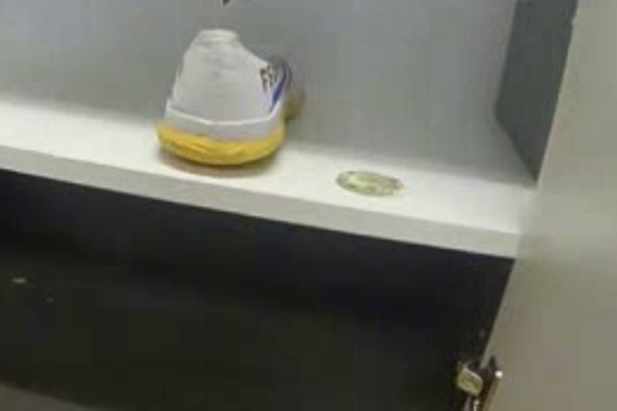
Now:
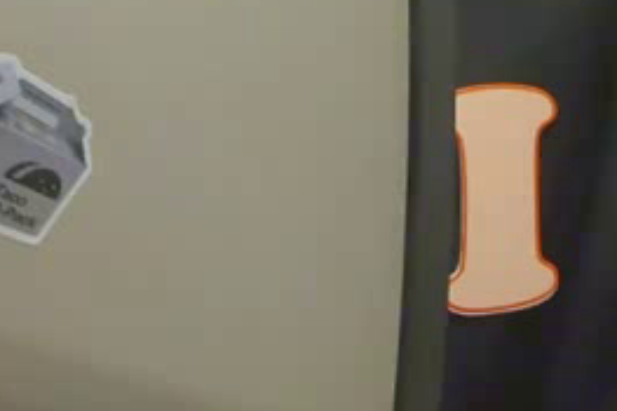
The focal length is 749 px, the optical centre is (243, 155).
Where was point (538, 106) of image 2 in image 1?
out of view
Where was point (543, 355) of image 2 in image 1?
out of view
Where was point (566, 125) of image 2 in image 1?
out of view
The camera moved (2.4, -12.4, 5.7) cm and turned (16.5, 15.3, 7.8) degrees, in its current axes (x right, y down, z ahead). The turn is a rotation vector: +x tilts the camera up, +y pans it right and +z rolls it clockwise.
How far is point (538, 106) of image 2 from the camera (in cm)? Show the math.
In image 1: out of view, so can't triangulate
Depth by eye ≈ 86.9 cm
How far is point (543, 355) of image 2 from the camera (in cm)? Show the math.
In image 1: out of view, so can't triangulate
Depth by eye ≈ 85.5 cm
